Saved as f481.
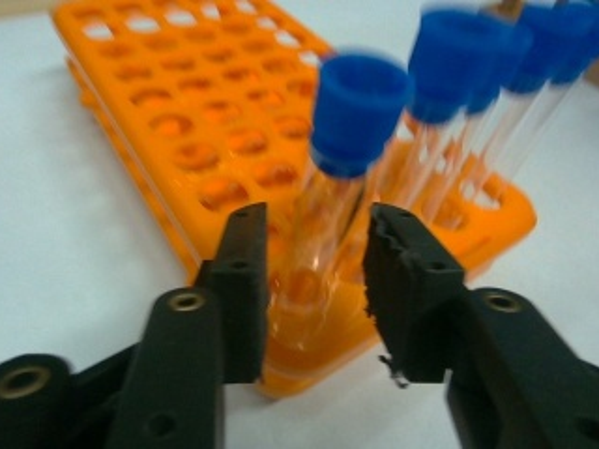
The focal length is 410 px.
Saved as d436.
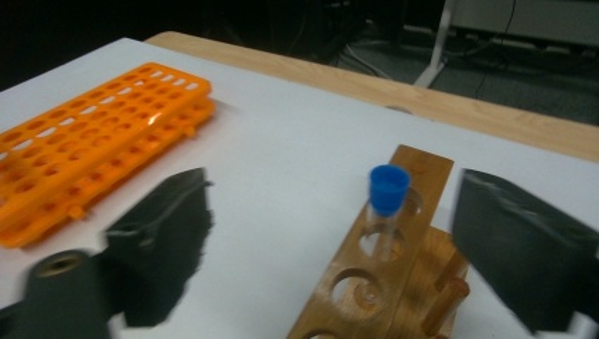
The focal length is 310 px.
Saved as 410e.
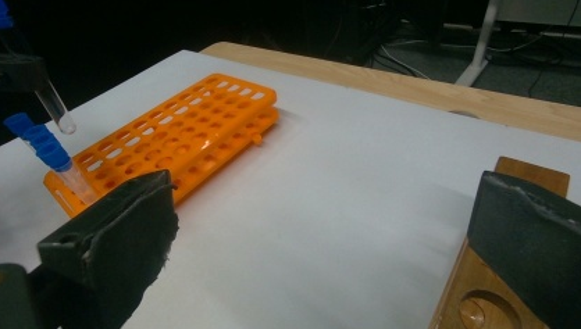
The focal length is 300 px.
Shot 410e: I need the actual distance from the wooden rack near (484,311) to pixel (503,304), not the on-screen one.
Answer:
0.8 centimetres.
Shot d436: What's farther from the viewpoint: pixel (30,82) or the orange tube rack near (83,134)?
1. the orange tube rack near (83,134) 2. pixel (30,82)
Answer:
2. pixel (30,82)
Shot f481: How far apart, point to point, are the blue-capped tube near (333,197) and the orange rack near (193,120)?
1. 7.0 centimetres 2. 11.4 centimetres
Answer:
2. 11.4 centimetres
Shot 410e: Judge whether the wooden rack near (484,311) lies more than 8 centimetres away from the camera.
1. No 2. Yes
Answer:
2. Yes
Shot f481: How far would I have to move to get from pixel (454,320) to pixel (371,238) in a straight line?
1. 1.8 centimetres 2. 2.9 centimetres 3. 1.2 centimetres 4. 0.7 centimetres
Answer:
2. 2.9 centimetres
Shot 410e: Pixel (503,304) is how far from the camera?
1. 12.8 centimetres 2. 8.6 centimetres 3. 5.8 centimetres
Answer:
1. 12.8 centimetres
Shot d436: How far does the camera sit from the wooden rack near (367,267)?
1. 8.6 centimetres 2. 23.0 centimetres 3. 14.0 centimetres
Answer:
3. 14.0 centimetres
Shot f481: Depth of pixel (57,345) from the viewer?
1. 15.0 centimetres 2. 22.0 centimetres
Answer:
1. 15.0 centimetres
